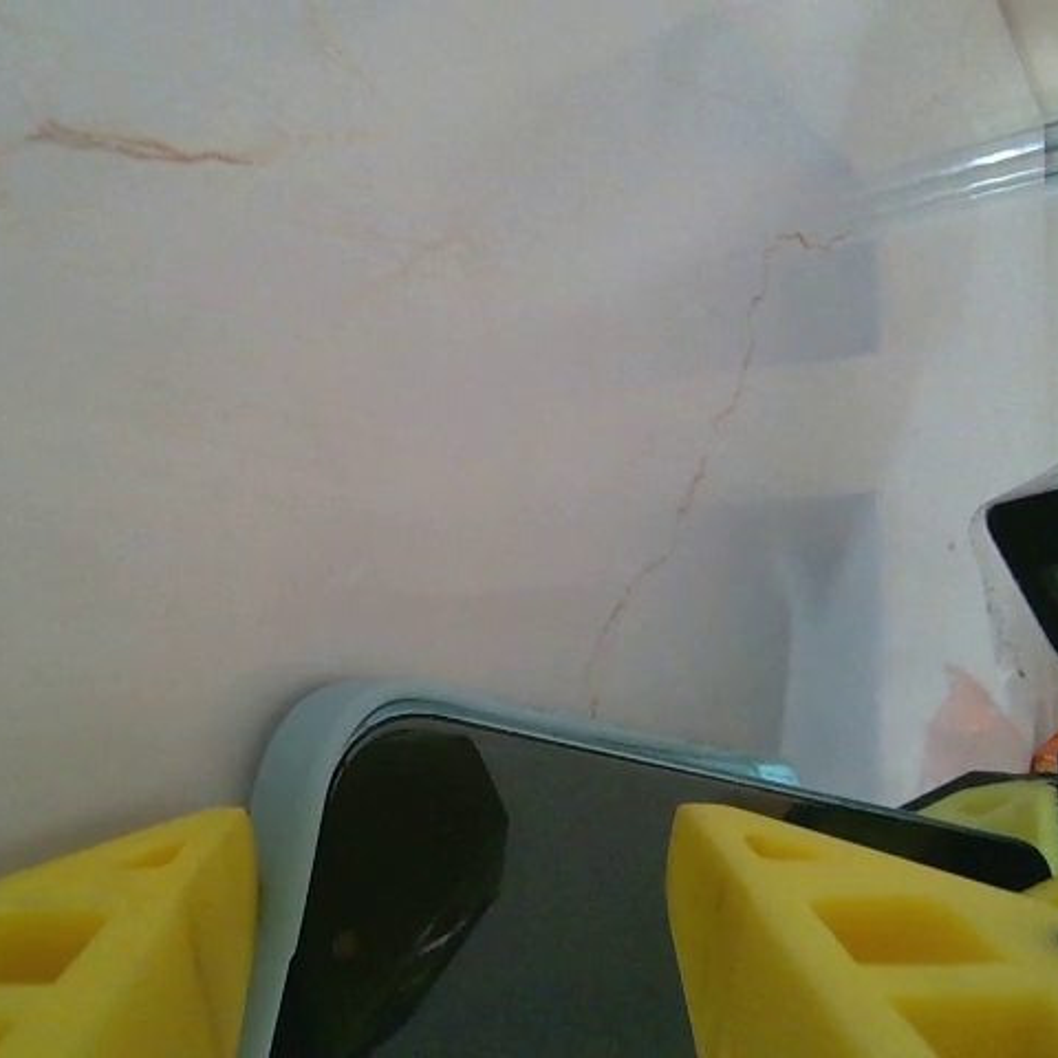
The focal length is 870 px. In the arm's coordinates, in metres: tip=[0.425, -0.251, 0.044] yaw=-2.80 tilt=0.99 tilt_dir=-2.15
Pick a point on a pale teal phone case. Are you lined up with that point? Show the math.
Pale teal phone case: at (289, 772)
Going straight down, the gripper lands at: (362, 826)
Error right in the image ≈ -0.008 m
Error up in the image ≈ 0.007 m
Image right, in the arm's axes = (cos(yaw), sin(yaw)) = (cos(-2.80), sin(-2.80)) = (-0.942, -0.335)
Image up, in the arm's axes = (-sin(yaw), cos(yaw)) = (0.335, -0.942)
Move = error right × image right + error up × image up = -0.008 × (-0.942, -0.335) + 0.007 × (0.335, -0.942) = (0.010, -0.004) m
New position = tip + move = (0.425, -0.251) + (0.010, -0.004) = (0.435, -0.255) m
Length of the move = √(0.010² + (-0.004)²) = 0.011 m
Lined up (within 0.02 m)? 0.011 < 0.02, so yes
